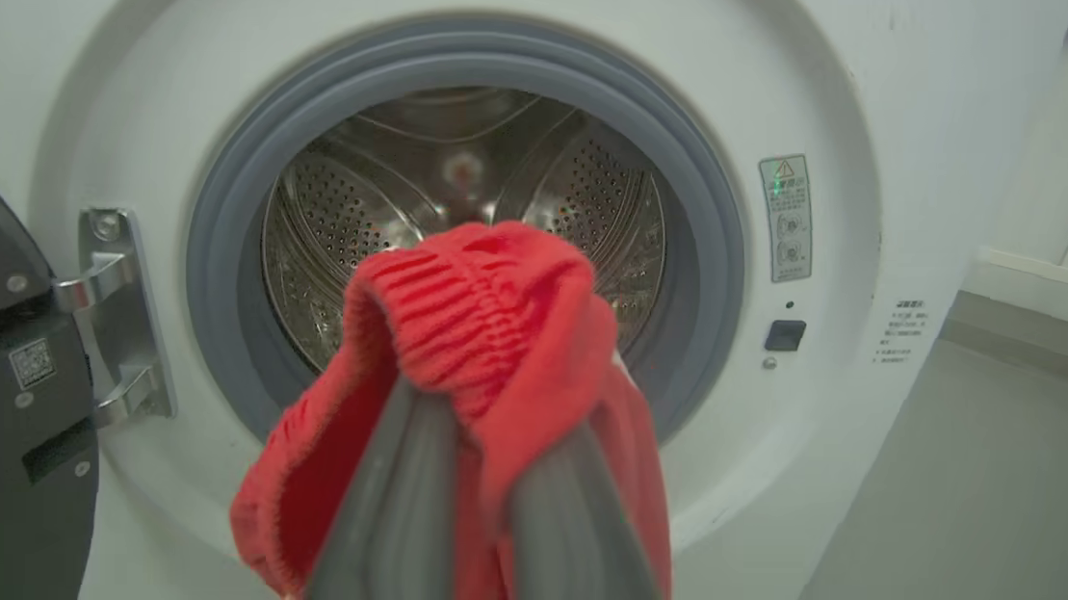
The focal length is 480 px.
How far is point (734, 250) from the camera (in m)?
0.285
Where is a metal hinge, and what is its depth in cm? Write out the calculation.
Position in the image: (105, 298)
Edges: (84, 211), (129, 417)
Size in pixels = sqrt((129 - 84)^2 + (417 - 211)^2) = 211 px
Actual size ≈ 12.2 cm
Depth = focal length * actual size / size in pixels = 480 * 12.2 / 211 = 27.8 cm
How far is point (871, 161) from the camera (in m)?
0.251
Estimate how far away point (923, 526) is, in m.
0.709
